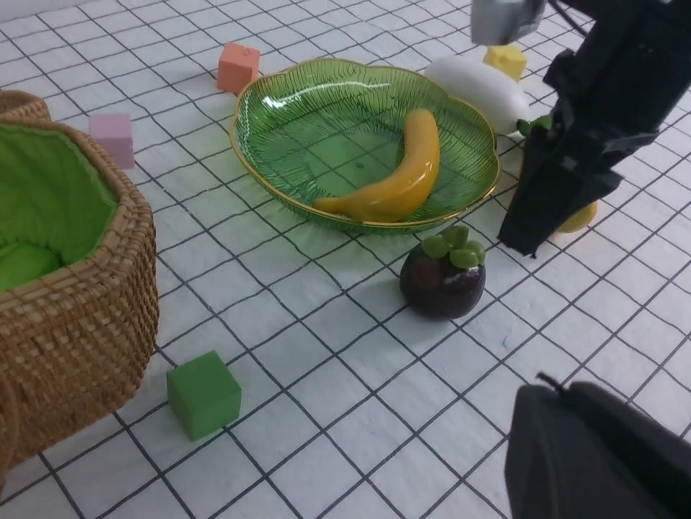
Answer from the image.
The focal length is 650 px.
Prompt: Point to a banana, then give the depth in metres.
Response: 394,181, 0.563 m

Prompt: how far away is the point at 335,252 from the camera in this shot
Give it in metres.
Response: 0.557 m.

